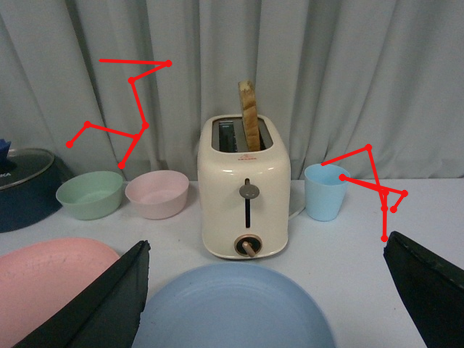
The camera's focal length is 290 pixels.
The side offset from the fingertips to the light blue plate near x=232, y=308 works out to 0.8 cm left.
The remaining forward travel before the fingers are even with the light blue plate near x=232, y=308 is 15.3 cm.
